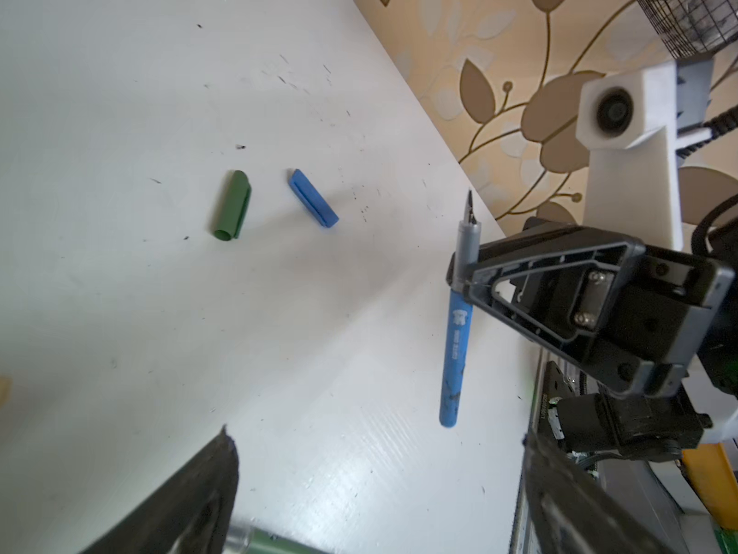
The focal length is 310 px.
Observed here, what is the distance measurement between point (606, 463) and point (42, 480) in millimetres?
647

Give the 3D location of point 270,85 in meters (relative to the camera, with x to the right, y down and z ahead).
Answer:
(-0.103, -0.187, 0.328)

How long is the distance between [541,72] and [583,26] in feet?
0.246

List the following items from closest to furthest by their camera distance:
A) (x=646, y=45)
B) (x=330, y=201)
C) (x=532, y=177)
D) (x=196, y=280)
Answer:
1. (x=196, y=280)
2. (x=330, y=201)
3. (x=646, y=45)
4. (x=532, y=177)

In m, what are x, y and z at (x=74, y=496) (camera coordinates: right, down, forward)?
(-0.127, 0.088, 0.138)

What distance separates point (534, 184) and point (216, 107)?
22.23 inches

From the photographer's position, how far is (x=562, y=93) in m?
0.521

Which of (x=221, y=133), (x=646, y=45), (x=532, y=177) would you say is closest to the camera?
(x=221, y=133)

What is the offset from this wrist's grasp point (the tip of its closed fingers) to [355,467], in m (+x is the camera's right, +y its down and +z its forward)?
(-0.013, 0.076, 0.127)

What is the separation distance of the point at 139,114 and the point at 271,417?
0.218m

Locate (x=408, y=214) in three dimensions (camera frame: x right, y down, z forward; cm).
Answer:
(5.2, -7.5, 39.9)

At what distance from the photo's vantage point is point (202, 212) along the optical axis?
226 millimetres

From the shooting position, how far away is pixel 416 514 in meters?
0.237

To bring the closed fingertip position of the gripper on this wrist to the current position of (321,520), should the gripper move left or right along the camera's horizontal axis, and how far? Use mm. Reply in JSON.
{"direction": "left", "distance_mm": 32}

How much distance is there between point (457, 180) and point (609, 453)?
1.395 ft

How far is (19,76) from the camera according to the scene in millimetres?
190

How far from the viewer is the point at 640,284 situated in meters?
0.146

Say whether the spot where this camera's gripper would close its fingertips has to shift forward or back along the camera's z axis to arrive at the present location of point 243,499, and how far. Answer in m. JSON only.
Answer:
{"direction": "forward", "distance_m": 0.080}

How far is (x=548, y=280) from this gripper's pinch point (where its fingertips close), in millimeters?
130

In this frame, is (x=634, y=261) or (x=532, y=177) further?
(x=532, y=177)

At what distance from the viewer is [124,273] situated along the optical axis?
0.597ft

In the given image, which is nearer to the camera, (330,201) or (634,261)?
(634,261)

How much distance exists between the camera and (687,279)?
0.133 m

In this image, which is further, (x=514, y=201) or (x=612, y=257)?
(x=514, y=201)

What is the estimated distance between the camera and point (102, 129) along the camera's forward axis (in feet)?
0.677

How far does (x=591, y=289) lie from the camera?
15.1 cm

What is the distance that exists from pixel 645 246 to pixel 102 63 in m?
0.358
